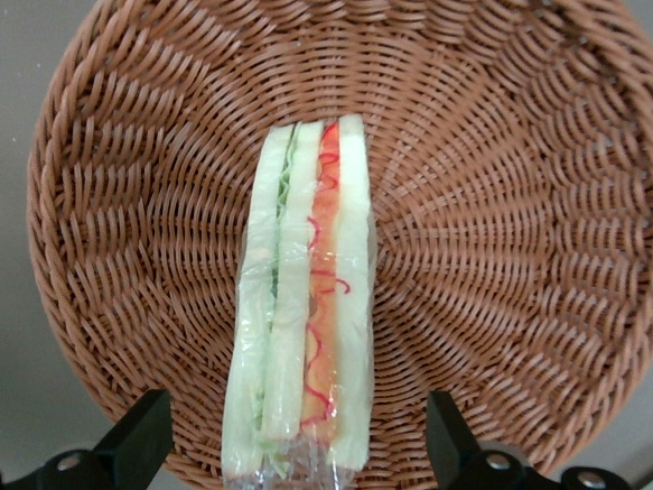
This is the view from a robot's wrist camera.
Prompt: From where the camera sits, does the point at (487, 181) lie nearer than the point at (299, 335)? Reply YES or NO.
Response: NO

Prompt: Estimate, in the real 3D scene, the distance from the point at (299, 335) to the point at (318, 246). Answer in centimeters. A rough figure will do.
Response: 3 cm

Prompt: How far is the point at (243, 35) from me, looking through this camera, in centimeters? A rough figure will do.
Response: 21 cm

Prompt: How distant is the point at (337, 66) from the point at (243, 35), in centimeters? A rough figure will do.
Response: 5 cm

Prompt: So how far away from us is the point at (516, 425) in this picture, in centimeters? A rough figure will do.
Response: 22 cm

Prompt: Is the point at (318, 246) more distant from the camera than 39 cm? Reply YES or NO.
Response: NO

Prompt: I need to know if the point at (337, 66) is closer than 40 cm to the camera. Reply YES or NO.
Response: YES

